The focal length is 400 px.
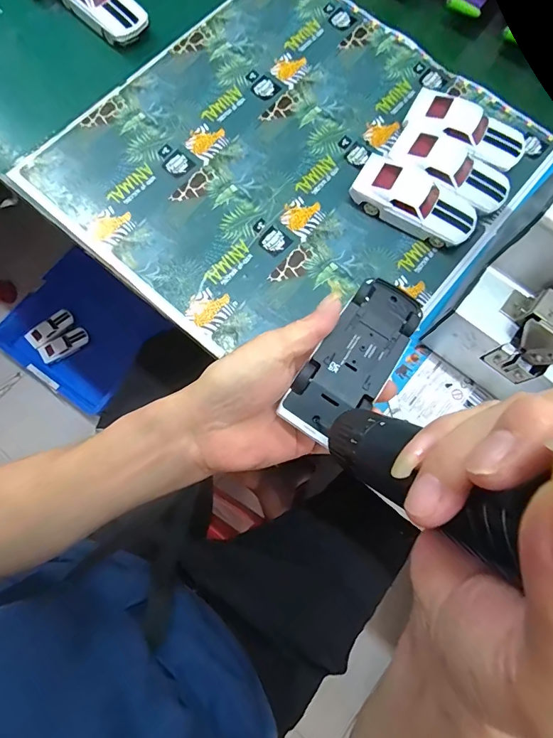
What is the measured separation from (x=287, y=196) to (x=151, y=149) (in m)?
0.163

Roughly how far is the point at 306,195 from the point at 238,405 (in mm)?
295

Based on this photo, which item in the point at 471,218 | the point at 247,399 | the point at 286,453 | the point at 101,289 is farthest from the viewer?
the point at 101,289

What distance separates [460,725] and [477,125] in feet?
1.641

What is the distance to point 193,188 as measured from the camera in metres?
0.438

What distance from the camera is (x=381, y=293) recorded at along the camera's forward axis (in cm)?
29.2

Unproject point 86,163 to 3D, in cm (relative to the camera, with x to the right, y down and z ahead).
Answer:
(-21.1, -22.7, 44.4)

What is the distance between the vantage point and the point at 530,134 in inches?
18.25

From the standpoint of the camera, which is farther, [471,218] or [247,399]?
[471,218]

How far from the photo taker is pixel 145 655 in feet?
1.148

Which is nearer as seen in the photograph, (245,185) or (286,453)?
(286,453)

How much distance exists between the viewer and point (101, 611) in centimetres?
36.7

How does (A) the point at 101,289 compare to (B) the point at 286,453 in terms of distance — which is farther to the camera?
(A) the point at 101,289

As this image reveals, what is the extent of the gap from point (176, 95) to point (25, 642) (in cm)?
54.8

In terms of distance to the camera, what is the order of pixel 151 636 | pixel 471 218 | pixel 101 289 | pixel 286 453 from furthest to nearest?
pixel 101 289
pixel 471 218
pixel 151 636
pixel 286 453

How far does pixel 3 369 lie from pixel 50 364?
1.127 ft

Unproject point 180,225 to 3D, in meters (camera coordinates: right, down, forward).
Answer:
(-0.102, -0.153, 0.427)

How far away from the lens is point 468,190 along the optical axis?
1.374 feet

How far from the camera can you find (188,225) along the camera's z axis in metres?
0.428

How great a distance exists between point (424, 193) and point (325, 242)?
0.356ft

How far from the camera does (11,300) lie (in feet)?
3.948

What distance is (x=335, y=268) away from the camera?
1.378 ft

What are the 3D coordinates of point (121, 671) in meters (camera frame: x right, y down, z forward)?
(-0.124, 0.242, 0.321)
